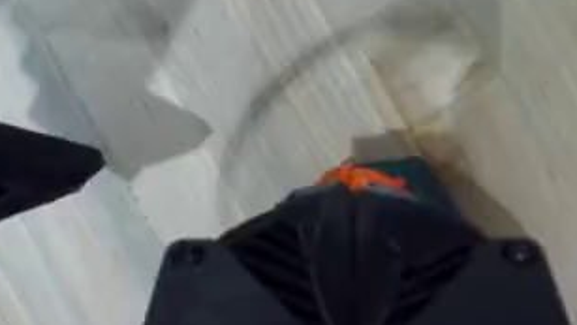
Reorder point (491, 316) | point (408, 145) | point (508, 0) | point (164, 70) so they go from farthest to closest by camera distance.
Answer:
1. point (164, 70)
2. point (408, 145)
3. point (508, 0)
4. point (491, 316)

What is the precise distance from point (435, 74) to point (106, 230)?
18.5cm

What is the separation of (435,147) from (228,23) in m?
0.113

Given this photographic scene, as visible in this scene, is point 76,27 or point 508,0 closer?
point 508,0

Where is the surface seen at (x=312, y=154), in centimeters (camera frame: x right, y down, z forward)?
(1.2, -0.4, 32.7)

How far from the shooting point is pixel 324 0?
1.028 ft

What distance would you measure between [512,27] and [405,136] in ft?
0.223

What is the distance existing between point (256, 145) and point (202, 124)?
0.095 ft

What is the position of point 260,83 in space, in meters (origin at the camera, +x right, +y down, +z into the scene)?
(-0.013, -0.038, 0.328)

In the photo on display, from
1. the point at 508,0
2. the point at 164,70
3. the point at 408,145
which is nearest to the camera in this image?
the point at 508,0

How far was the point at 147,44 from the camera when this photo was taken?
339 mm

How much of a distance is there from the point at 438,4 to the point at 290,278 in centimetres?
18.1

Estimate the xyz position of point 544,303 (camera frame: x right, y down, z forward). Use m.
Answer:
(0.055, 0.031, 0.145)

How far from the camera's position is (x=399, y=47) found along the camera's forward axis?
1.011 feet

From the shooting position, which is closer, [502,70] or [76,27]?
[502,70]

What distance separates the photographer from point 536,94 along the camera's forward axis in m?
0.296

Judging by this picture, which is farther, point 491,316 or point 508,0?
point 508,0

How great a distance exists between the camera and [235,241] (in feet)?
0.569

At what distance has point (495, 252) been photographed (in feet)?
0.526

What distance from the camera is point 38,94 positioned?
359 millimetres

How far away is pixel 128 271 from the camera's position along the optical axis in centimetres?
36.3

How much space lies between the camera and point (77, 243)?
368 millimetres
